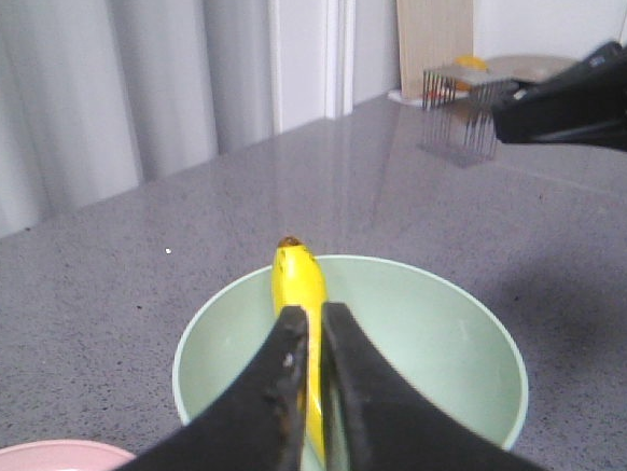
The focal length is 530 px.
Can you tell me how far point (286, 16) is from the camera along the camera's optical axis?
82.2 cm

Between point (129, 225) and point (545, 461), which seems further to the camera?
point (129, 225)

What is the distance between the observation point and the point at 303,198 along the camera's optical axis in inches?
27.03

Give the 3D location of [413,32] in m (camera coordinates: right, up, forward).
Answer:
(0.191, 0.389, 1.013)

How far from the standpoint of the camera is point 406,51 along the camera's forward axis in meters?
1.015

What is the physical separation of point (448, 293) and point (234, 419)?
1.009 feet

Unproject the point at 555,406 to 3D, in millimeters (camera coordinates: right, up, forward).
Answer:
(181, -128, 406)

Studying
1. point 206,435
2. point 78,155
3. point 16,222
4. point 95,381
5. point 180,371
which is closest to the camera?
point 206,435

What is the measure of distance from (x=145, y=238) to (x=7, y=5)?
0.284 m

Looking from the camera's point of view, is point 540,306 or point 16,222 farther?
point 16,222

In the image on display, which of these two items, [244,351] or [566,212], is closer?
[244,351]

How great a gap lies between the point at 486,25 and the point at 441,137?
18.35 inches

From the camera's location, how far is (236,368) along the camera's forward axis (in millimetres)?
360

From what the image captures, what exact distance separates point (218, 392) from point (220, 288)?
18.7cm

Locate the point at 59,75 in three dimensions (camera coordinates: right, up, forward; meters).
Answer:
(-0.297, 0.187, 0.621)

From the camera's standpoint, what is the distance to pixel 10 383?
0.404 meters

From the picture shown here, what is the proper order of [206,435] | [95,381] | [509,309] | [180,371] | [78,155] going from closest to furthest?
[206,435]
[180,371]
[95,381]
[509,309]
[78,155]

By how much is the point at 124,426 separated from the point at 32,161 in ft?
1.298

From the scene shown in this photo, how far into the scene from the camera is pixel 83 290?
0.501 m

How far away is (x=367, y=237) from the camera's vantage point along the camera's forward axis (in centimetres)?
61.2

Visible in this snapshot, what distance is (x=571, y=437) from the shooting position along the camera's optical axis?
38.3 cm

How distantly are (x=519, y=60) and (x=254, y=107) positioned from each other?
2.104 ft

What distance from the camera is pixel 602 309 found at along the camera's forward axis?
0.513 meters
